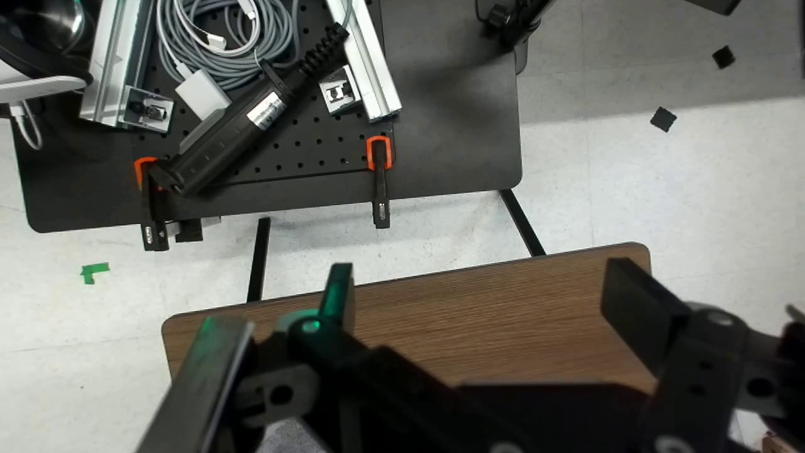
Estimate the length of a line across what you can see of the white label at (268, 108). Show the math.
Real size: about 3.8 cm
Edge pixels: (254, 123), (279, 99)
Apparent size = sqrt((279 - 254)^2 + (123 - 99)^2) = 35 px
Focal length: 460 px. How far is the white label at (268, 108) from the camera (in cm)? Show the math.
Distance from the camera = focal length * real size / apparent size = 460 * 3.8 / 35 = 49.9 cm
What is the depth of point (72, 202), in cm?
55.5
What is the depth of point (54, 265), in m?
1.262
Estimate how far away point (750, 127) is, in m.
1.273
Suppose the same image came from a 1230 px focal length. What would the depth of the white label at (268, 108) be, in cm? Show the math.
Distance from the camera = focal length * real size / apparent size = 1230 * 3.8 / 35 = 133.5 cm
